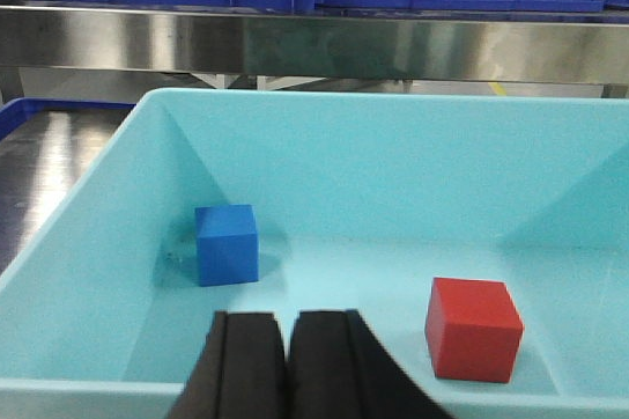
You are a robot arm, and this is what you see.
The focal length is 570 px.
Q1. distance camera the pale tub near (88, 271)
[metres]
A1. Close to 0.235 m.

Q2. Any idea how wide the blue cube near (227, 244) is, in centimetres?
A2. It's about 3.5 cm across.

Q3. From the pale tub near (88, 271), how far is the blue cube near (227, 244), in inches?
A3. ~4.0 in

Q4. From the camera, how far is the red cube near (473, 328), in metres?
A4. Its depth is about 0.255 m.

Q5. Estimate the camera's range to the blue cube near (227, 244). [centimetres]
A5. Depth: 32.4 cm.

